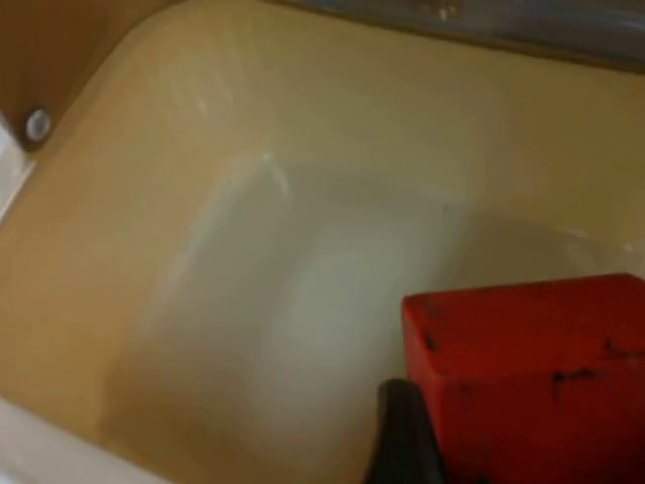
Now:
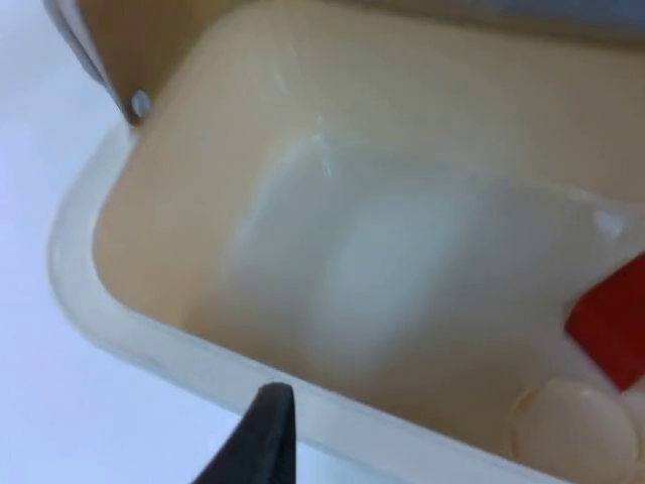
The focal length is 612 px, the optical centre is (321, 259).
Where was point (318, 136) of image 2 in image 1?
[271, 157]
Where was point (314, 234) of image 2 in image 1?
[265, 272]
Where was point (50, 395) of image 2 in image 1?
out of view
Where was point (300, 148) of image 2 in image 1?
[250, 170]
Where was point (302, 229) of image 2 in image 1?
[251, 266]
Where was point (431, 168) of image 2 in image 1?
[400, 195]
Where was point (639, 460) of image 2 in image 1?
out of view
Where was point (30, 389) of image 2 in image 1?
out of view
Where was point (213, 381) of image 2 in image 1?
out of view
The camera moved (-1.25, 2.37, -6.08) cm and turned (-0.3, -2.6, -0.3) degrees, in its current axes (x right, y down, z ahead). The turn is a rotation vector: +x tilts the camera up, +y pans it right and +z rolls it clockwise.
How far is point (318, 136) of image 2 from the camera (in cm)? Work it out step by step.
Match in image 1: (271, 157)
Lens distortion: small
With the camera's turn undone = (271, 157) rotated by (0.3, 2.6, 0.3) degrees = (299, 154)
Parallax in x = 299 − 318 = -19 px
Pixels from centre = 299 − 321 = -22 px
Depth = (focal length × move right − pixels from centre × move ahead) ÷ parallax = (612 × (-1.25) − (-22) × (-6.08)) ÷ (-19) = (-765 − 133.76) ÷ (-19) = -898.76 ÷ (-19) = 47.3 cm
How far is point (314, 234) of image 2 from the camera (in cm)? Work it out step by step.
Match in image 1: (265, 272)
Lens distortion: small
With the camera's turn undone = (265, 272) rotated by (0.3, 2.6, 0.3) degrees = (293, 269)
Parallax in y = 269 − 234 = 35 px
Pixels from centre = 269 − 259 = 10 px
Depth = (focal length × move down − pixels from centre × move ahead) ÷ parallax = (612 × 2.37 − 10 × (-6.08)) ÷ 35 = (1450.44 − (-60.8)) ÷ 35 = 1511.24 ÷ 35 = 43.2 cm
